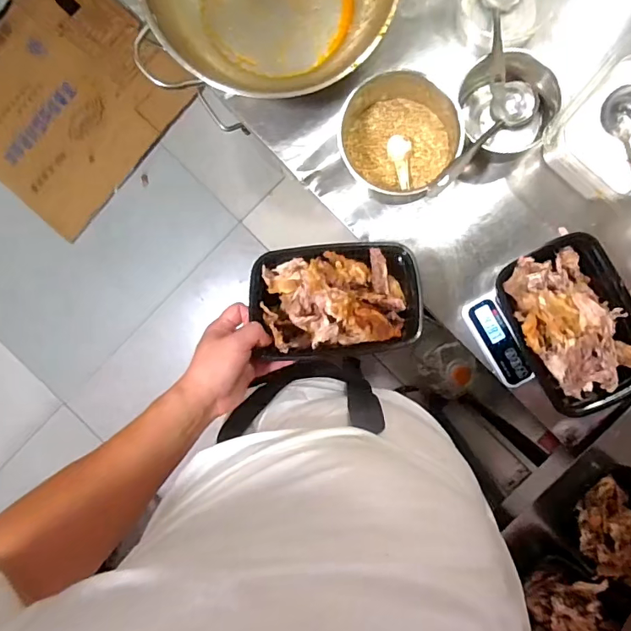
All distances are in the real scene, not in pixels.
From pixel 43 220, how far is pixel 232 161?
0.64 meters

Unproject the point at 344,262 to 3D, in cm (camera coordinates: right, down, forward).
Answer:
(4.0, -6.9, 59.4)

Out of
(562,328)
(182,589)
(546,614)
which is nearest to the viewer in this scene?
(182,589)

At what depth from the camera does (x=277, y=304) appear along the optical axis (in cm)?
60.9

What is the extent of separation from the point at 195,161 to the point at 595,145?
116.1 cm

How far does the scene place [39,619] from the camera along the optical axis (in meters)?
0.24

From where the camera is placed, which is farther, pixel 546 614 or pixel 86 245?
pixel 86 245

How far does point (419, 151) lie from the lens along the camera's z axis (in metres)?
0.64

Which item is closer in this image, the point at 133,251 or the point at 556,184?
the point at 556,184

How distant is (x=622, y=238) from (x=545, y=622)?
21.57 inches

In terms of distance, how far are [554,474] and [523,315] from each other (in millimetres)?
280

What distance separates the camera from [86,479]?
423 mm

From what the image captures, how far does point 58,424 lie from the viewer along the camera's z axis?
1.49 meters

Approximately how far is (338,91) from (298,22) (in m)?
0.12

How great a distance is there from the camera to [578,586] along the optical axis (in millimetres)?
625

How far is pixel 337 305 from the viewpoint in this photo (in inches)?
21.50

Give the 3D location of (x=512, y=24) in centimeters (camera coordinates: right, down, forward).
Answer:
(27.9, -41.2, 64.0)

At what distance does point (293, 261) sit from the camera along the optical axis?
59.7cm

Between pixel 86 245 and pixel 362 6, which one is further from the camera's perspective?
pixel 86 245

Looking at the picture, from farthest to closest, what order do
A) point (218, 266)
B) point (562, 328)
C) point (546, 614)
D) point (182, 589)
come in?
1. point (218, 266)
2. point (546, 614)
3. point (562, 328)
4. point (182, 589)

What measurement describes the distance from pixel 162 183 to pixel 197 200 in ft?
0.41

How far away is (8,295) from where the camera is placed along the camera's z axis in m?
1.52

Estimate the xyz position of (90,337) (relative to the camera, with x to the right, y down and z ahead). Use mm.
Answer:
(-691, 65, 1506)
